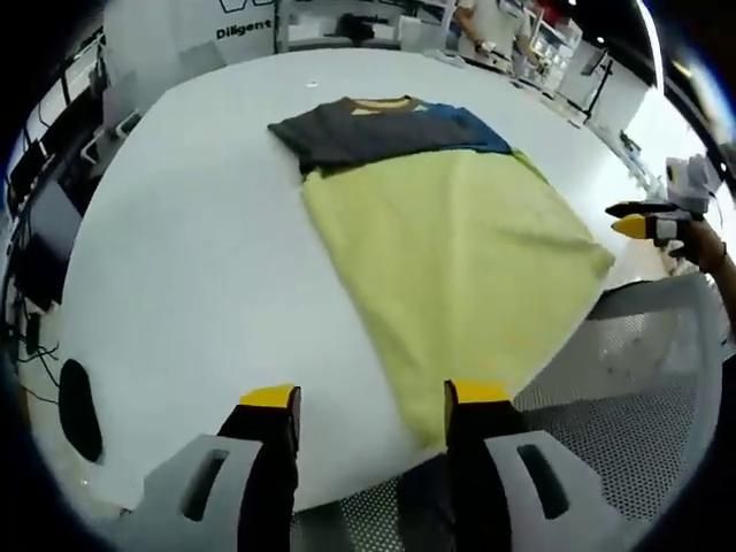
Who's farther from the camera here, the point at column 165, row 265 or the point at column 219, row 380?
the point at column 165, row 265
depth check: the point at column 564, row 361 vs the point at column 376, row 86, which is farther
the point at column 376, row 86
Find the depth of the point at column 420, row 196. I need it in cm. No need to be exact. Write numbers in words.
twenty-two centimetres
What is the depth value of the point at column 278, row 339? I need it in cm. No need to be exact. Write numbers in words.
fifteen centimetres
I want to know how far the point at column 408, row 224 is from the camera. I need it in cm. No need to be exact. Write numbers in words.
twenty centimetres
